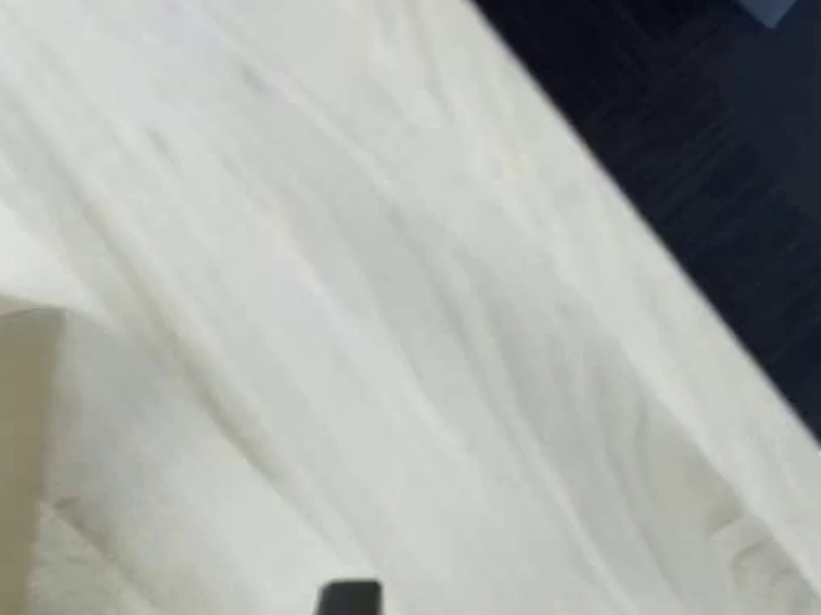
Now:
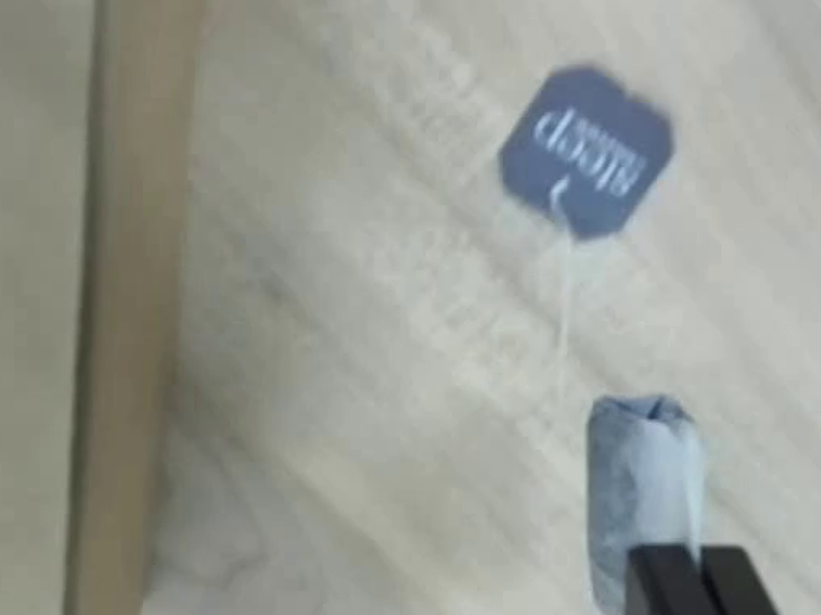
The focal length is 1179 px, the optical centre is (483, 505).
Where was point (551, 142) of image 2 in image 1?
out of view
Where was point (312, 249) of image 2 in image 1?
out of view
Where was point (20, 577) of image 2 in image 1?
out of view
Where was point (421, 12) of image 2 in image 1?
out of view
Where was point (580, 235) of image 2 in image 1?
out of view
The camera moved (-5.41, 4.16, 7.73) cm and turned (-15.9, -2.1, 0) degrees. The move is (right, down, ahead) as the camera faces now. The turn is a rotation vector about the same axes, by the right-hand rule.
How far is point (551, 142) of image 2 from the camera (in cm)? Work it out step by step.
In image 1: out of view, so can't triangulate
Depth by eye ≈ 22.3 cm
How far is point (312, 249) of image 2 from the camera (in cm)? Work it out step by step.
In image 1: out of view, so can't triangulate
Depth by eye ≈ 23.1 cm
